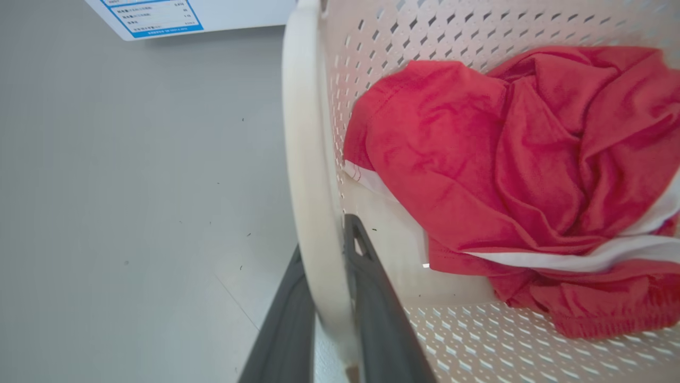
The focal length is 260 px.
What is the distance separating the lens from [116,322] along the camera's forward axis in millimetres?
259

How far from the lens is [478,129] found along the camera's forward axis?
0.22 m

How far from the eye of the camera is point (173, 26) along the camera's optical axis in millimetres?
261

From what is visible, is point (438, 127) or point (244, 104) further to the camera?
point (244, 104)

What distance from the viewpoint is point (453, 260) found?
0.21 metres

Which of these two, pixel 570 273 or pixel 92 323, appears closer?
pixel 570 273

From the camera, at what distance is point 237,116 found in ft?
0.98

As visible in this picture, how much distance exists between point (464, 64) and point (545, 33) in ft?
0.20

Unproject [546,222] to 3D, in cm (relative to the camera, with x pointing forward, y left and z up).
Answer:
(19.0, -15.5, -2.7)

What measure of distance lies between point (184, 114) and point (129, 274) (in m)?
0.18

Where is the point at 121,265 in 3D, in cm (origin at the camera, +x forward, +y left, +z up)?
(27.1, 22.7, -8.5)

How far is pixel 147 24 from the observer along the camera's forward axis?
0.839 feet

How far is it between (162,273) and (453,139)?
0.31 meters

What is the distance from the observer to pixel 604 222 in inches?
7.01

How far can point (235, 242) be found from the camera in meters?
0.28

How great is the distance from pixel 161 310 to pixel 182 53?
28.9 centimetres

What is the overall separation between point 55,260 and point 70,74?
0.727 ft

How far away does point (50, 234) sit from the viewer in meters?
0.28

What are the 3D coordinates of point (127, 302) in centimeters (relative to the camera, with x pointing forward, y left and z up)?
(26.3, 21.4, -12.1)

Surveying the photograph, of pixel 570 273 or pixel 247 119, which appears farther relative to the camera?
pixel 247 119

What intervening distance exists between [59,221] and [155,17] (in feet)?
0.81
